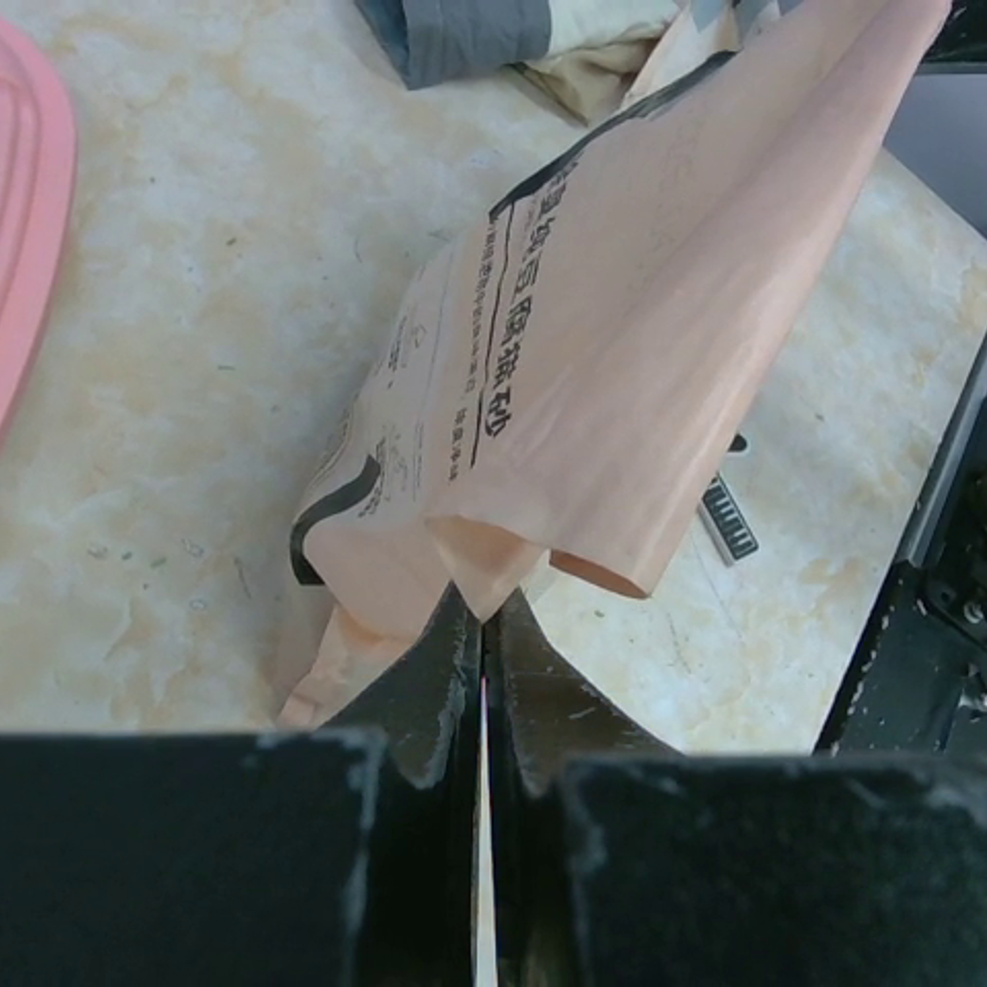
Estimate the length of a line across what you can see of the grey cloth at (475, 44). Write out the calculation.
Real size ≈ 10.2 cm
Edges: (381, 44), (547, 44)
Size in the image = 547 - 381 = 166 px
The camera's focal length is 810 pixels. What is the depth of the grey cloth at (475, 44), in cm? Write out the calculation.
Depth = focal length * real size / size in the image = 810 * 10.2 / 166 = 49.8 cm
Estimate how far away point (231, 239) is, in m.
0.411
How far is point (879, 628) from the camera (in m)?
0.472
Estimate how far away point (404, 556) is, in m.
0.174
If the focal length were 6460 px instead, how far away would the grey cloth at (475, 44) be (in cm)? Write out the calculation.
Depth = focal length * real size / size in the image = 6460 * 10.2 / 166 = 396.9 cm
